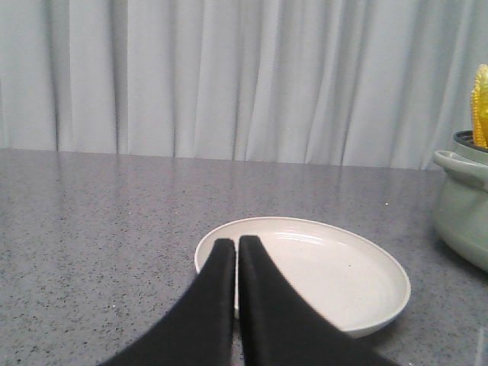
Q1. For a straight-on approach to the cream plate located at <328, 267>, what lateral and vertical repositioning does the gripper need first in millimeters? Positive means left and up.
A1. -97, -168

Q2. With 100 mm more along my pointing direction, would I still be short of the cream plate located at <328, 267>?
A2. Yes

